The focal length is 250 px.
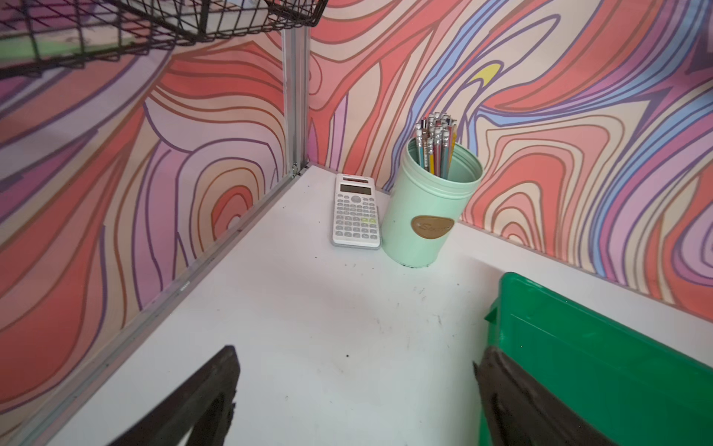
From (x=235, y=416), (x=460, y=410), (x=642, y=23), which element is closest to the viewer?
(x=235, y=416)

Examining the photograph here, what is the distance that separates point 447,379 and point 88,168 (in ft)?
1.366

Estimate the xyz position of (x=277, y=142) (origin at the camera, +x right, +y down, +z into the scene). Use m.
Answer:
(-0.155, -0.140, 0.488)

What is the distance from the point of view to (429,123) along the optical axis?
0.325 metres

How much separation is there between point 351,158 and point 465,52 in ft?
0.841

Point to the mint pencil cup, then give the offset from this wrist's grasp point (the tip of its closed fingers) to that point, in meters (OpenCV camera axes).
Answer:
[409, 246], offset (0.075, -0.013, 0.269)

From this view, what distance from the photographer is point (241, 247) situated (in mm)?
365

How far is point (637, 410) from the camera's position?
29.4 cm

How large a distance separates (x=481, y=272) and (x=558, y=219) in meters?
0.187

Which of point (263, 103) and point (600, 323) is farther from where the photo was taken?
point (263, 103)

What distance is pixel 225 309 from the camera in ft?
0.995

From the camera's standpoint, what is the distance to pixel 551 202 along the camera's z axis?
0.441m

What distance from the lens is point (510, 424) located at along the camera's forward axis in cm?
7.9

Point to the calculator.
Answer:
[356, 210]

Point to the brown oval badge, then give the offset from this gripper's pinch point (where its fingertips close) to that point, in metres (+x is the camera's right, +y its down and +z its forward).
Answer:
[432,228], offset (0.100, -0.039, 0.238)

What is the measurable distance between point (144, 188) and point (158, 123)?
0.069 meters

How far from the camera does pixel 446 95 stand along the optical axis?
1.340 ft

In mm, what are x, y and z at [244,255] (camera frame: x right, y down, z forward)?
(-162, 48, 359)

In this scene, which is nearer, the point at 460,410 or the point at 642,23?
the point at 460,410

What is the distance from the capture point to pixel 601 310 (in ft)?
1.292
